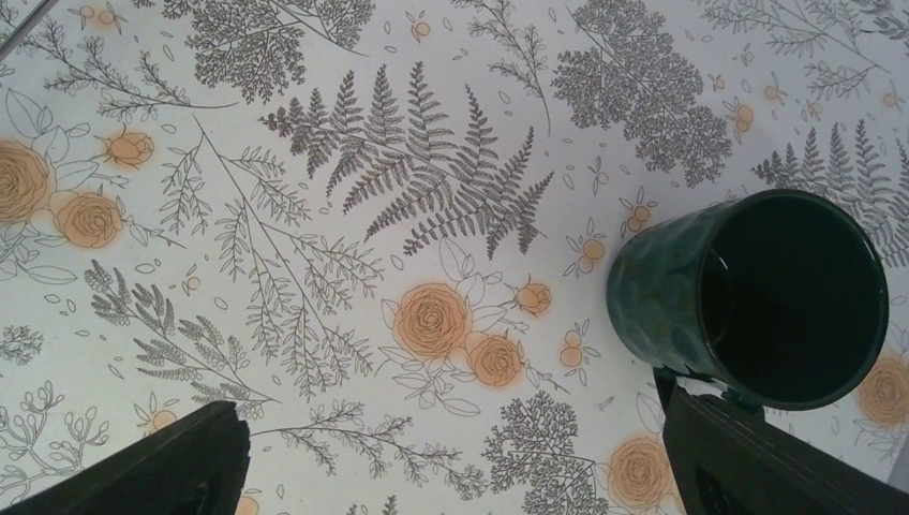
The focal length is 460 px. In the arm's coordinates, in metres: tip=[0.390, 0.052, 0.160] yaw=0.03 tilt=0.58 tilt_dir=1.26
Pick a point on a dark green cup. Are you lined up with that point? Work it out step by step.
Dark green cup: at (749, 303)
Where the gripper would land: (410, 356)
Error right in the picture ≈ 0.185 m
Error up in the picture ≈ 0.025 m
Picture right, in the arm's axes = (cos(yaw), sin(yaw)) = (cos(0.03), sin(0.03)) = (1.000, 0.030)
Picture up, in the arm's axes = (-sin(yaw), cos(yaw)) = (-0.030, 1.000)
Move = error right × picture right + error up × picture up = 0.185 × (1.000, 0.030) + 0.025 × (-0.030, 1.000) = (0.184, 0.031) m
Goal = tip + move = (0.390, 0.052) + (0.184, 0.031) = (0.574, 0.083) m
Distance to move = √(0.184² + 0.031²) = 0.187 m
Lined up (within 0.02 m)? 0.187 ≥ 0.02, so no
